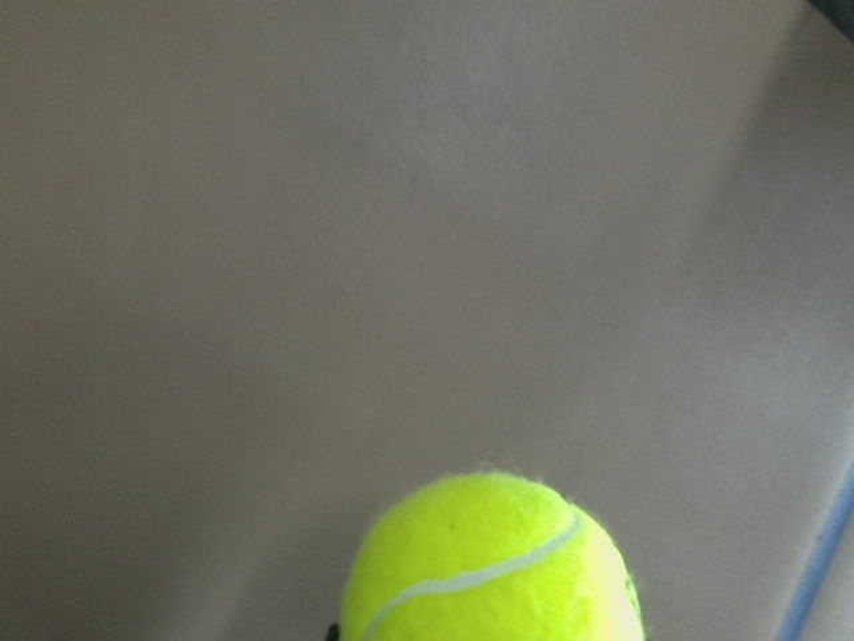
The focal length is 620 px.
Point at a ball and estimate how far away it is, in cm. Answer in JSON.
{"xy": [485, 557], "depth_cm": 12.8}
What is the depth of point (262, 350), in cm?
21.2
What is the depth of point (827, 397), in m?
0.26
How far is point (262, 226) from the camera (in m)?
0.21
